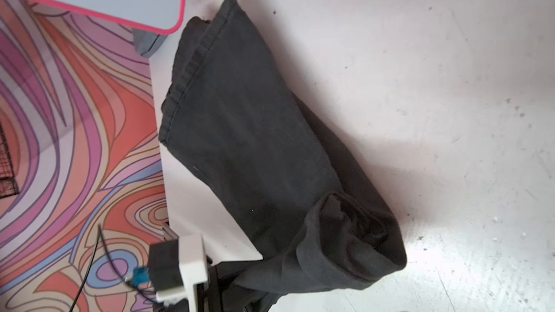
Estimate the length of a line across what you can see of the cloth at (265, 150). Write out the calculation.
Real size ~ 29.7 cm
Edge pixels: (214, 18), (321, 291)
Size in pixels = sqrt((321 - 214)**2 + (291 - 18)**2) = 293 px
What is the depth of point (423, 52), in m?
0.19
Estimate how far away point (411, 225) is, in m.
0.22
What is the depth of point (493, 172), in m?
0.17
